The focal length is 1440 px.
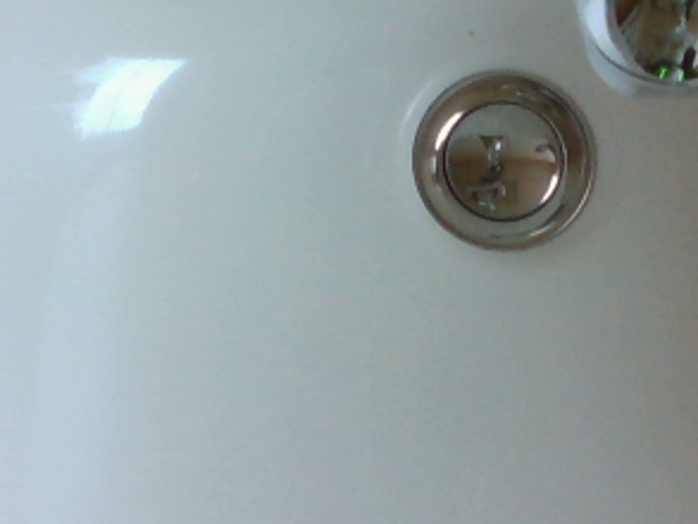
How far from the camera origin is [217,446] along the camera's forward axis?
332 millimetres

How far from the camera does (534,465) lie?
13.18 inches

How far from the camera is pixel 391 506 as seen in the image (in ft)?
1.093

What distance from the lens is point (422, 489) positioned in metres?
0.334

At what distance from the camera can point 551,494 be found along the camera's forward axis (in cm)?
33.5

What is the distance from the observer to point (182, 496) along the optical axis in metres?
0.331

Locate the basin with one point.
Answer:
[101, 470]

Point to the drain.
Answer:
(513, 158)

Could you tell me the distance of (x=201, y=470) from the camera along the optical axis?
332 mm
